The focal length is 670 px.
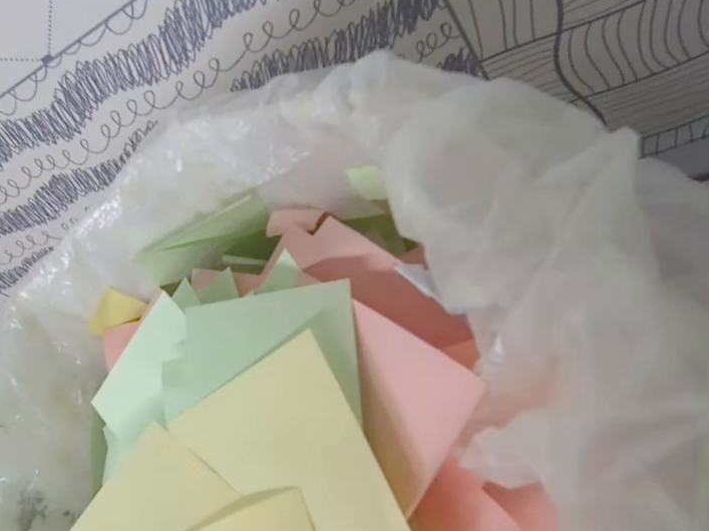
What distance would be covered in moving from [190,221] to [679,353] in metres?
0.159

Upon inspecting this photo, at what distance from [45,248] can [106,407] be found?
1.012 ft

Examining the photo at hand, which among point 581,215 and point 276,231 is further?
point 276,231

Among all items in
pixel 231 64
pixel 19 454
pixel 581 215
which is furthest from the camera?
pixel 231 64

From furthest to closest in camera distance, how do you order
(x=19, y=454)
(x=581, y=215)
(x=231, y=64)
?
(x=231, y=64)
(x=19, y=454)
(x=581, y=215)

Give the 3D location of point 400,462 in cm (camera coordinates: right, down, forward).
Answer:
(1.0, 4.5, 17.0)

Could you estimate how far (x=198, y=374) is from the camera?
0.196 meters

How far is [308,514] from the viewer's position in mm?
164

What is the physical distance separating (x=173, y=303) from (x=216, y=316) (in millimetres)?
17

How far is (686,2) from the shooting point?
0.368 m

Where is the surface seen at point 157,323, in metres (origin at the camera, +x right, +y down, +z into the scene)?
(-0.064, 0.017, 0.210)

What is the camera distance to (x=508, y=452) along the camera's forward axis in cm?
14.2

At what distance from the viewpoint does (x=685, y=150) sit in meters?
0.454

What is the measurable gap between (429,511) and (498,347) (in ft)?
0.135

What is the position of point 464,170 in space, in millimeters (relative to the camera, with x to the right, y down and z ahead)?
(21, -18, 156)

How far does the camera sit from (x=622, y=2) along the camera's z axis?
1.183 ft

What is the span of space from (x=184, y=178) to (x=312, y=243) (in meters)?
0.048

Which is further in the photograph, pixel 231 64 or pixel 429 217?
pixel 231 64

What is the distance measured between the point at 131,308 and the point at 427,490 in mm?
137

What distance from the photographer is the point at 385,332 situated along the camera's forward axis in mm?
186

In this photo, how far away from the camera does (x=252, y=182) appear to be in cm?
21.3

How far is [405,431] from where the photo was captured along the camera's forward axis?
0.172 metres
